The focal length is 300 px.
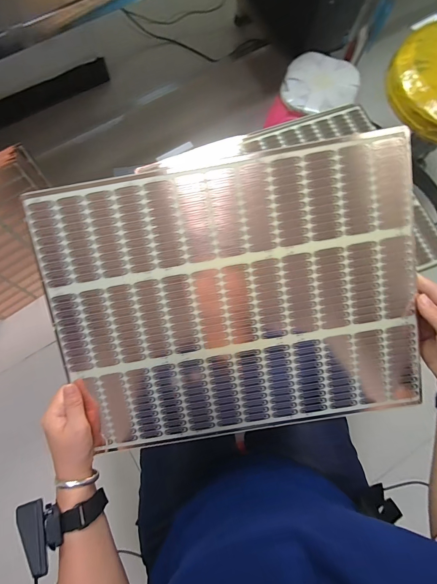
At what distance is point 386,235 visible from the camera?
382mm

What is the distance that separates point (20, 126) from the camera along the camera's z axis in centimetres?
105.3

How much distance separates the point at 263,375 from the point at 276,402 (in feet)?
0.138

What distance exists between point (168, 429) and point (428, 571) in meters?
0.279

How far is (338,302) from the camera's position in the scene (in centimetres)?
39.2

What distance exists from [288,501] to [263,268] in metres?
0.266

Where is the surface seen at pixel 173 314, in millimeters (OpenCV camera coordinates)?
(-57, 28, 377)

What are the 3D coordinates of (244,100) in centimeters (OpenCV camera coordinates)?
(10.6, -81.1, 130.4)

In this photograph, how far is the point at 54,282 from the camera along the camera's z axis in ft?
1.160

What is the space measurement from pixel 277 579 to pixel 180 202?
1.177ft

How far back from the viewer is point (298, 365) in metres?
0.403

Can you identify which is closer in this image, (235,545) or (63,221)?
(235,545)

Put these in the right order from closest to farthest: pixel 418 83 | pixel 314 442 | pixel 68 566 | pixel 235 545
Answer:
pixel 235 545 → pixel 68 566 → pixel 314 442 → pixel 418 83

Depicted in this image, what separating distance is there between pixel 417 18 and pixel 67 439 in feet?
8.033

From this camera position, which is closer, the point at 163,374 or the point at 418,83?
the point at 163,374

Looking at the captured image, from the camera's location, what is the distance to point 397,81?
670 mm

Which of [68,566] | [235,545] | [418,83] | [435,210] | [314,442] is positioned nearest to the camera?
[235,545]

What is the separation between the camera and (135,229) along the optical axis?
1.159ft

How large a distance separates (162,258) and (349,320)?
245 millimetres

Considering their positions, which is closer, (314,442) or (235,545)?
(235,545)

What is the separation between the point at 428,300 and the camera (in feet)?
1.272

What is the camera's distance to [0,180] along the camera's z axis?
22.09 inches

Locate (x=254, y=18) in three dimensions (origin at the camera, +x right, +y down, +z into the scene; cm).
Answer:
(12.3, -98.1, 110.4)
